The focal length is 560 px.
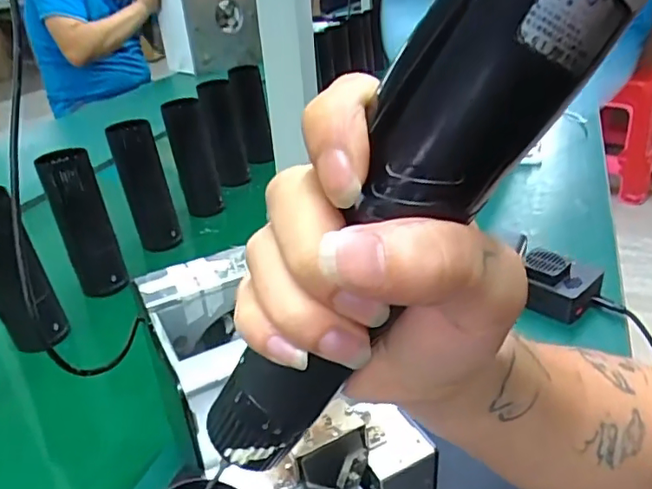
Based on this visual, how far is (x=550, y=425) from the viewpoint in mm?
268

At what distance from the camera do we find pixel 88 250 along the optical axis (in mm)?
654

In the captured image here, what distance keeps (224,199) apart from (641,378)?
2.198 ft

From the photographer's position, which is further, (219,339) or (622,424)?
(219,339)

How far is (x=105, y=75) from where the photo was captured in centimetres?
192.2

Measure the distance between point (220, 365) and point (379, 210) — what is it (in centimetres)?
18.9

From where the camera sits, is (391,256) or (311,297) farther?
(311,297)

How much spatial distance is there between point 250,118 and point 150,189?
284 millimetres

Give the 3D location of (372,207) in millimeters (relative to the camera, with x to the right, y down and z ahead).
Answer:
(12, -10, 151)

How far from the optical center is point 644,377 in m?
0.312

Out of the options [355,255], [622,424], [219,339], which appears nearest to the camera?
[355,255]

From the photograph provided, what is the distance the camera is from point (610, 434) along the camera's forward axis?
0.923 feet

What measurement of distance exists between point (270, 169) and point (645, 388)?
2.563 feet

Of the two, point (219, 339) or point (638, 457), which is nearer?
point (638, 457)

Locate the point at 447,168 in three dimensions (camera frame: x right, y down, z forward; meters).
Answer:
(0.032, -0.020, 0.146)

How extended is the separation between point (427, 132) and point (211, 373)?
20.8 cm

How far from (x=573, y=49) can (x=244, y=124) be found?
2.879 ft

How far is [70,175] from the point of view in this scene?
0.611m

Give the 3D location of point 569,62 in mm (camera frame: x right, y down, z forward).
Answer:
(55, -41, 128)

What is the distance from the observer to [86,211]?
637 millimetres

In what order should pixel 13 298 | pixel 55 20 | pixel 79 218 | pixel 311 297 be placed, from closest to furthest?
pixel 311 297 < pixel 13 298 < pixel 79 218 < pixel 55 20

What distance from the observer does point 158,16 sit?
185.7 centimetres

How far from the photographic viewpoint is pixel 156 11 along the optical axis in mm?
1810
